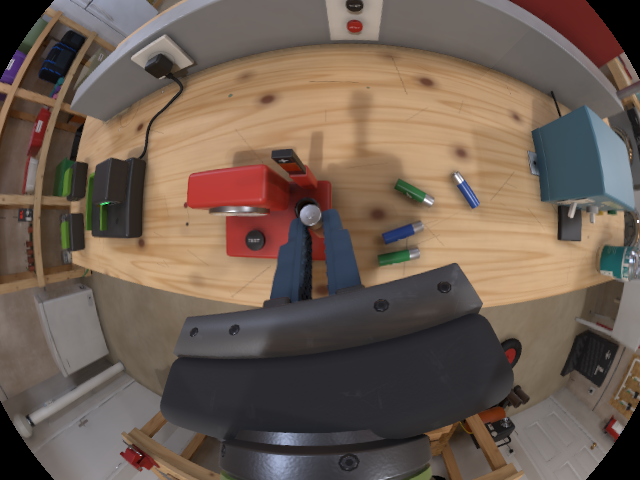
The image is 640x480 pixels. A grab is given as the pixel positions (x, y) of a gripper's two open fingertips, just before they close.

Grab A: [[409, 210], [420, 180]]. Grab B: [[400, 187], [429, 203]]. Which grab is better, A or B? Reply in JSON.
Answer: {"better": "A", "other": "too_narrow"}

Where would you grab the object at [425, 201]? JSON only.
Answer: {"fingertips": [[407, 207], [418, 181]]}

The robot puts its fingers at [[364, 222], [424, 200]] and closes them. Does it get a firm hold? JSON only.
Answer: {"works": false, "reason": "misses"}

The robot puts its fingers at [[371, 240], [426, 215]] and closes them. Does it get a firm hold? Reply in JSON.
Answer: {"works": true}

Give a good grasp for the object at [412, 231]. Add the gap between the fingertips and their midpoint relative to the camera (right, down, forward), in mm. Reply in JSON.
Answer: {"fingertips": [[370, 241], [430, 221]], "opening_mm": 78, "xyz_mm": [95, -11, 239]}

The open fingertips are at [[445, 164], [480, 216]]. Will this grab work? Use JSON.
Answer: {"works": true}

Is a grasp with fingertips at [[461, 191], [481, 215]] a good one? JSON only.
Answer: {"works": false, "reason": "finger_hits_object"}

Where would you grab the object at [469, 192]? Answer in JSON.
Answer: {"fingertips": [[455, 198], [471, 182]]}

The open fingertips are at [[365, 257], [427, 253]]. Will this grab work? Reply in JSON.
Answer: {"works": true}

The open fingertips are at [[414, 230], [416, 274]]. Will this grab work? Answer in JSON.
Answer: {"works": false, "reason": "blocked"}

